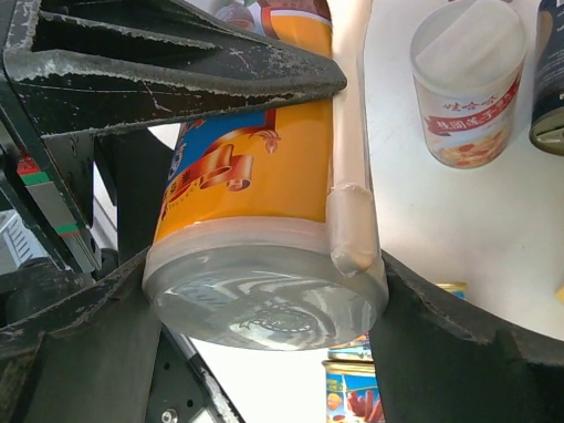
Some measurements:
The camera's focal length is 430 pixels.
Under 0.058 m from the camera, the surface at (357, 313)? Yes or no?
No.
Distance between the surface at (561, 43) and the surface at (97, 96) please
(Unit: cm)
Approx. 31.2 cm.
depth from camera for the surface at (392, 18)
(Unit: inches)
Approx. 16.8 in.
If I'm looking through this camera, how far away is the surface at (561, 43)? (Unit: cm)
Approx. 29.1 cm.
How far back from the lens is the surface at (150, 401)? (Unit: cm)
Approx. 37.9 cm.
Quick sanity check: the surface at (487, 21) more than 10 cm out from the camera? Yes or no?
Yes.
